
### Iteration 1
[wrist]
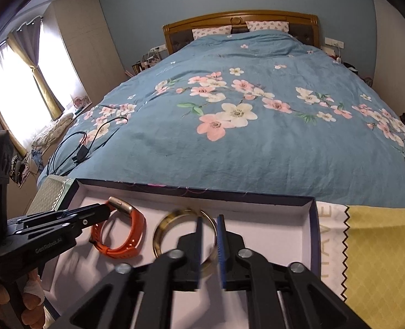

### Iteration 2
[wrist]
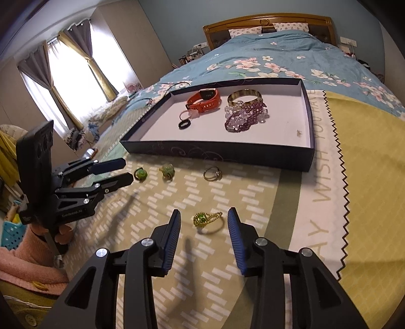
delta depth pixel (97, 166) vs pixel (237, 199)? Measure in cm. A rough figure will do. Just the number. 5
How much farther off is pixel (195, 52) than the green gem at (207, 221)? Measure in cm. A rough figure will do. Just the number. 179
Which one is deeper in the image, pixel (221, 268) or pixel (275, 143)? pixel (275, 143)
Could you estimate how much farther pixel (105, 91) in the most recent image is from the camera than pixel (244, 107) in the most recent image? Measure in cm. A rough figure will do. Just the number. 166
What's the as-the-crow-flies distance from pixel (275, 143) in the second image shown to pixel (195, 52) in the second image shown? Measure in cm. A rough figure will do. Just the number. 264
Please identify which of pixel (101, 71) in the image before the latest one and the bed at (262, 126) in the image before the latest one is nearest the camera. bed at (262, 126) in the image before the latest one
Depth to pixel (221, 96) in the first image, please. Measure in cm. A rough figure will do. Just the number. 44
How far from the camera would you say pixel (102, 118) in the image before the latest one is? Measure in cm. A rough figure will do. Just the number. 73
